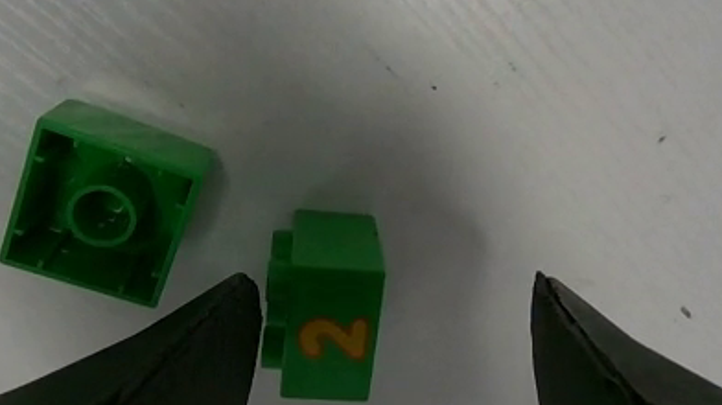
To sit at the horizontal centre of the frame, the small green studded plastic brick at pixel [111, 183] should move right.
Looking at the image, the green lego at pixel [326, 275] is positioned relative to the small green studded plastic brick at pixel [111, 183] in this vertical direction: down.
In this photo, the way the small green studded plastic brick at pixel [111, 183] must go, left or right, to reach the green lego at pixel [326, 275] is right.
